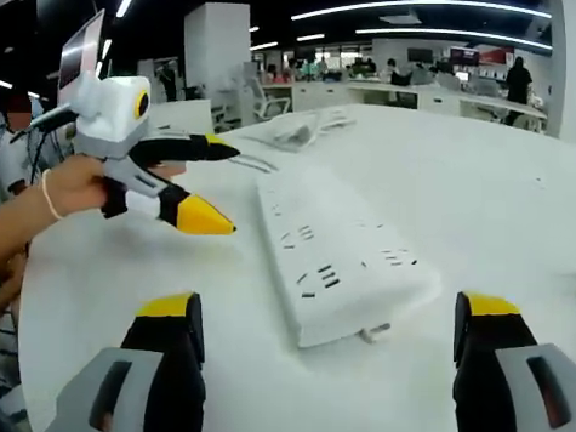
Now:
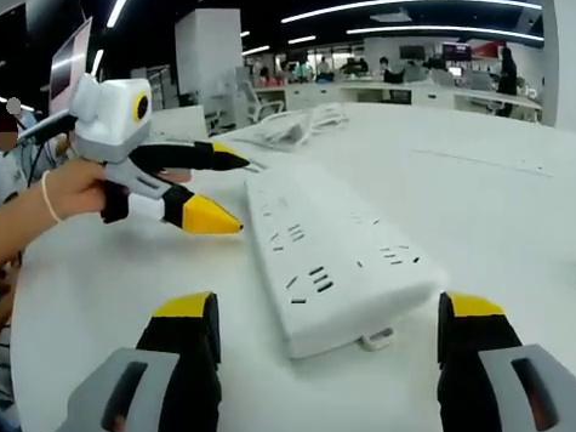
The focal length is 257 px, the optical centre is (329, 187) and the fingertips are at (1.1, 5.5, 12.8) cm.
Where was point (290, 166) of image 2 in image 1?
[298, 167]
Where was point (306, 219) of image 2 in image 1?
[314, 220]
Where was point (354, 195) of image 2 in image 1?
[360, 200]
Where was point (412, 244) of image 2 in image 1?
[412, 248]
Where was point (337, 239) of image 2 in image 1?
[344, 240]
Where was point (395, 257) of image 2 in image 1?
[396, 259]
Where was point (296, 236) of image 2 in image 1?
[306, 235]
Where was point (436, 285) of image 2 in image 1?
[432, 286]
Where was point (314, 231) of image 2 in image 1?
[322, 231]
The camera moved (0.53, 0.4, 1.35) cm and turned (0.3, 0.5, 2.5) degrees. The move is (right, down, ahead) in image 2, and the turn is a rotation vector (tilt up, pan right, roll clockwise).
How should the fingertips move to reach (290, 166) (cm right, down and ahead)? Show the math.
Match in image 1: (298, 167)
Lens distortion: small
With the camera's turn undone = (298, 167) rotated by (-0.3, -0.5, -2.5) degrees = (295, 170)
Parallax in x = 295 - 290 = 5 px, too small to triangulate
Estimated depth ~ 27.1 cm
Right of the camera = (x - centre x) * depth / focal length = (290 - 329) * 27.1 / 257 = -4.1 cm
Down from the camera = (y - centre y) * depth / focal length = (166 - 187) * 27.1 / 257 = -2.2 cm
From the fingertips = (right, down, depth) - fingertips = (-4.1, -2.2, 27.1) - (1.1, 5.5, 12.8) = (-5.2, -7.7, 14.3) cm
Would the fingertips close on that exact spot? no
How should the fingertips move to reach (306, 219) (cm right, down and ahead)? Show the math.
Match in image 1: (314, 220)
Lens distortion: small
With the camera's turn undone = (314, 220) rotated by (-0.3, -0.5, -2.5) degrees = (313, 222)
Parallax in x = 313 - 306 = 7 px, too small to triangulate
Estimated depth ~ 18.0 cm
Right of the camera = (x - centre x) * depth / focal length = (306 - 329) * 18.0 / 257 = -1.6 cm
Down from the camera = (y - centre y) * depth / focal length = (219 - 187) * 18.0 / 257 = 2.2 cm
From the fingertips = (right, down, depth) - fingertips = (-1.6, 2.2, 18.0) - (1.1, 5.5, 12.8) = (-2.7, -3.3, 5.2) cm
Would the fingertips close on that exact spot? no
